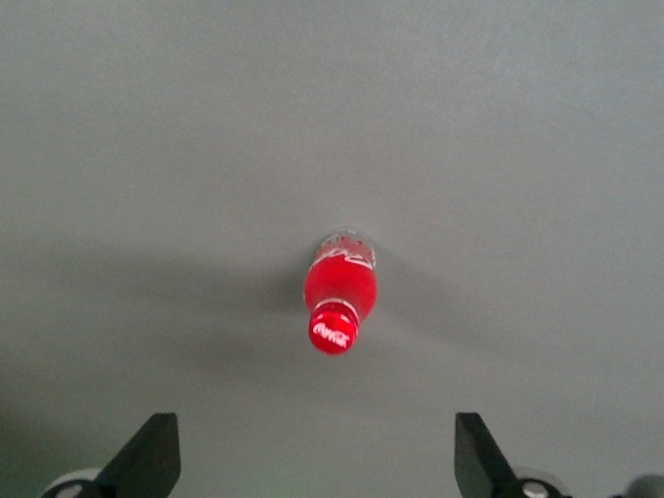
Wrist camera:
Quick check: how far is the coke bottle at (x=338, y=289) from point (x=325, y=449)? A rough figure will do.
Approx. 27 centimeters.
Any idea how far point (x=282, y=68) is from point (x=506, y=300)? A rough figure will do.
Approx. 29 centimeters.
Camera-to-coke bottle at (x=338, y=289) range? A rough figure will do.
Approx. 29 centimeters.
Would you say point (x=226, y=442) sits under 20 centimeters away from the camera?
Nope.
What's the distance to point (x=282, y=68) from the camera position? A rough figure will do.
Approx. 40 centimeters.
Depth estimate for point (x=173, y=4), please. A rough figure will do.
Approx. 39 centimeters.
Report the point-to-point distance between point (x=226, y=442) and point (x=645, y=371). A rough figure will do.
Approx. 42 centimeters.
